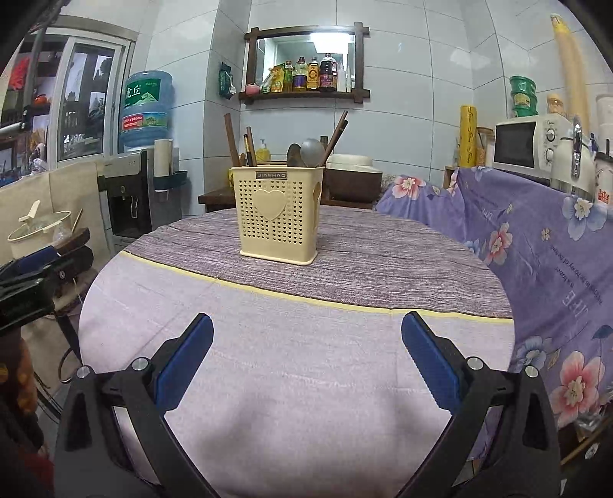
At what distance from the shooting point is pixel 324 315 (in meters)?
0.263

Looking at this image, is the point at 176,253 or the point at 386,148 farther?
the point at 386,148

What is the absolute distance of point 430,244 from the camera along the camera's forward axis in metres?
0.474

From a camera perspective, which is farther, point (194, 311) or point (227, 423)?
point (194, 311)

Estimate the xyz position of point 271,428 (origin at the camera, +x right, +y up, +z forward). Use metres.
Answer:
(-0.026, -0.130, 0.131)

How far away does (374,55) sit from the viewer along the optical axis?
1.016 meters

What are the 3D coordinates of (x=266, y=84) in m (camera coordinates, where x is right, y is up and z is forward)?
(-0.234, 0.938, 1.110)

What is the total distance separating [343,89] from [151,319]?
133.1 cm

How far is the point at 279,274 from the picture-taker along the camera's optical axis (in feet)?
1.153

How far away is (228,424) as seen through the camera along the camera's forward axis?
0.130 meters

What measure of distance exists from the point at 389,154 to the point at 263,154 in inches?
28.95

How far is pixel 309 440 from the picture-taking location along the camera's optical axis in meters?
0.123

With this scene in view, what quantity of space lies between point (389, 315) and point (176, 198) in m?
1.165

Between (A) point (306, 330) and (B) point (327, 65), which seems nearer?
(A) point (306, 330)

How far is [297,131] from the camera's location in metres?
1.277

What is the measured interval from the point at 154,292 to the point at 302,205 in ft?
0.832

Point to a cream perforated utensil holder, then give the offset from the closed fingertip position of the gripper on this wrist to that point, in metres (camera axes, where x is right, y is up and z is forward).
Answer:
(279, 215), offset (-0.044, 0.086, 0.232)

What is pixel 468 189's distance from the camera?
0.910 m
